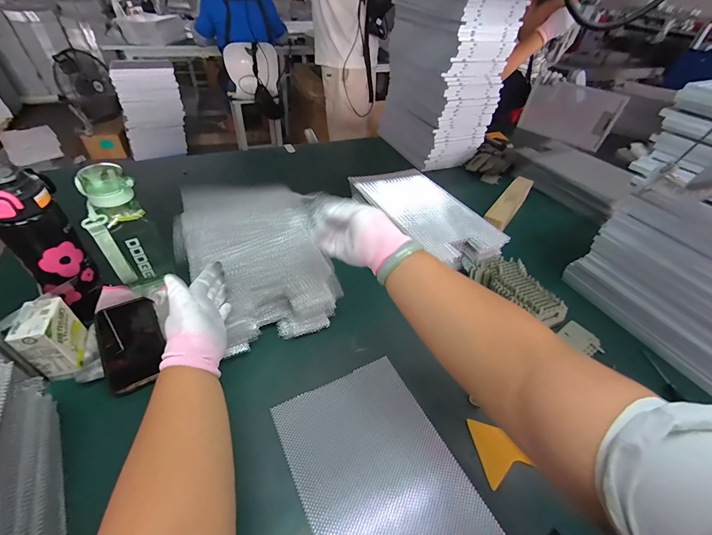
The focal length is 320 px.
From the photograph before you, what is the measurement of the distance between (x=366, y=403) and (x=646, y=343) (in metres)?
0.544

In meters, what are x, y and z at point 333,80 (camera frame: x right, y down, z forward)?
(-0.111, -0.927, 1.581)

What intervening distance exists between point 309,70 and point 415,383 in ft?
7.348

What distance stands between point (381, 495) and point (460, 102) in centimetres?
98.3

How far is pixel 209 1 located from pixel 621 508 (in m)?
2.540

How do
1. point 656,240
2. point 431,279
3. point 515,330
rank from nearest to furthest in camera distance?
1. point 515,330
2. point 431,279
3. point 656,240

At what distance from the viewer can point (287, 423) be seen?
448mm

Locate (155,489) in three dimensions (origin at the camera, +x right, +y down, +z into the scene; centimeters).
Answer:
(-15.4, 17.1, 24.6)

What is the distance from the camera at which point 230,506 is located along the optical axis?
0.925 feet

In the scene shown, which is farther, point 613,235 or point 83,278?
point 613,235

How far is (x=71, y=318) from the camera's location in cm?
46.5

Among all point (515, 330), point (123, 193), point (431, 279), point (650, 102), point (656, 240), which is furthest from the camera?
point (650, 102)

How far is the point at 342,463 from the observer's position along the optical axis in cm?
42.7

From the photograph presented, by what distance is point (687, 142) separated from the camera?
1.604ft

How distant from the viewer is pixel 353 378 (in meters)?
0.506

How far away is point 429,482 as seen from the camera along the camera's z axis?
417 mm

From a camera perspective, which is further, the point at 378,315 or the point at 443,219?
the point at 443,219

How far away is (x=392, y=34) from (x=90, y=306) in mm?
1164

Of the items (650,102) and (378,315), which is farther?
(650,102)

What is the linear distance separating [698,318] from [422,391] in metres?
0.471

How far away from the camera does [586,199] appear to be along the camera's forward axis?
2.907ft

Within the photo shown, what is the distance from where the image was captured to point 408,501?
40.2 centimetres

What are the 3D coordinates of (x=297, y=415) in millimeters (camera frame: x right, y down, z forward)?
(-84, 212, 457)
